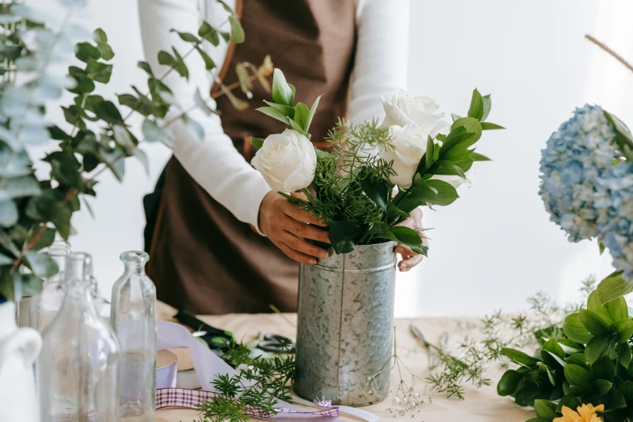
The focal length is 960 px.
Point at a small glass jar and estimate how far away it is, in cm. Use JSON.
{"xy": [136, 336], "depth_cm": 92.2}
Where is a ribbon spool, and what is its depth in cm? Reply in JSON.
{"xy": [166, 369], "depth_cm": 102.0}
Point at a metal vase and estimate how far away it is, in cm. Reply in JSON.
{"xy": [346, 326], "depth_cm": 99.6}
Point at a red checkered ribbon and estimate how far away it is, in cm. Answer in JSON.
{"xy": [203, 396], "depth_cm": 99.4}
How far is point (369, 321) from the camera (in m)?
1.00
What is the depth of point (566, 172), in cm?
80.7
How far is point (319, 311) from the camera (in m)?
1.01
